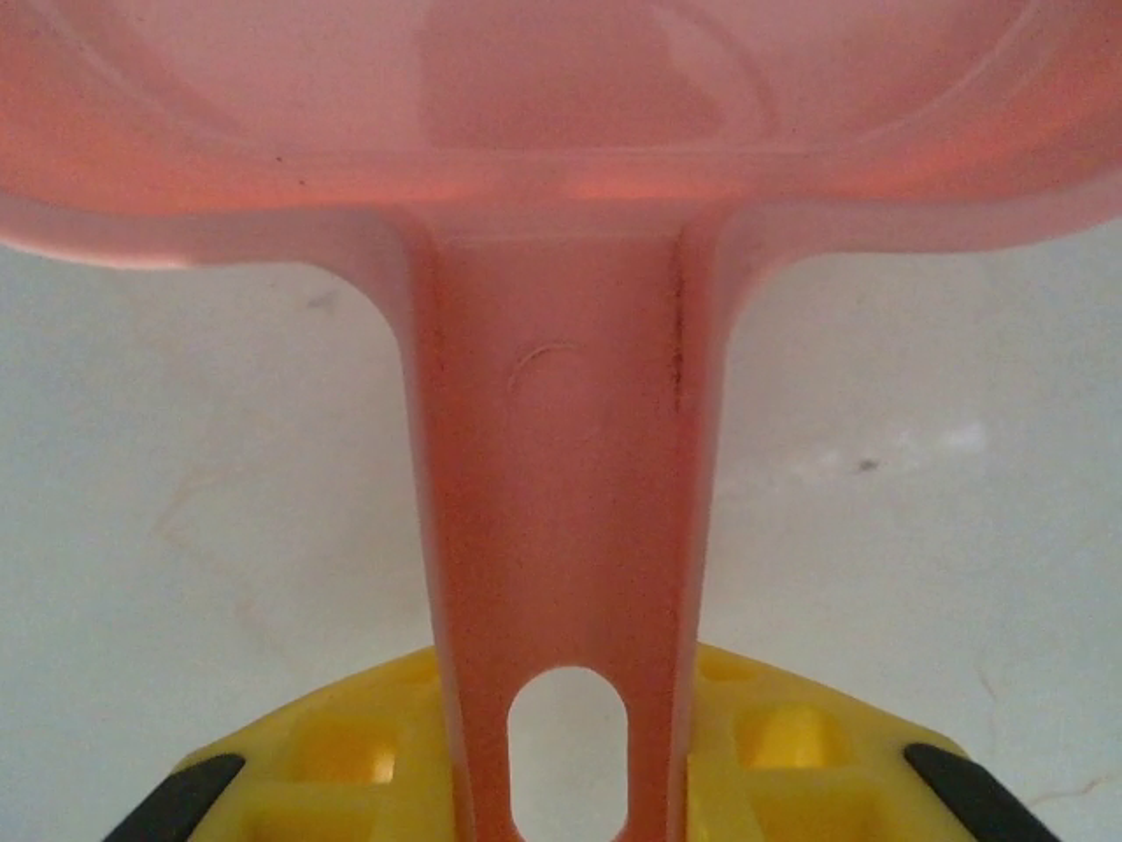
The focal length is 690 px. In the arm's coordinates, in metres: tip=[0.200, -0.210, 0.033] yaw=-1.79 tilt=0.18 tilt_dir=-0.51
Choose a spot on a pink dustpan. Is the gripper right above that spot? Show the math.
Pink dustpan: pixel (561, 441)
Spot straight below the gripper: (566, 604)
Gap right in the picture ~ -0.002 m
Gap up in the picture ~ 0.041 m
Picture right, in the arm's axes = (cos(yaw), sin(yaw)) = (cos(-1.79), sin(-1.79)) = (-0.217, -0.976)
Picture up, in the arm's axes = (-sin(yaw), cos(yaw)) = (0.976, -0.217)
Move = gap right * picture right + gap up * picture up = -0.002 * (-0.217, -0.976) + 0.041 * (0.976, -0.217) = (0.040, -0.007) m
New position = tip + move = (0.200, -0.210) + (0.040, -0.007) = (0.240, -0.217) m
Length of the move = sqrt(0.040**2 + (-0.007)**2) = 0.041 m
Lined up (within 0.02 m)? 0.041 >= 0.02, so no
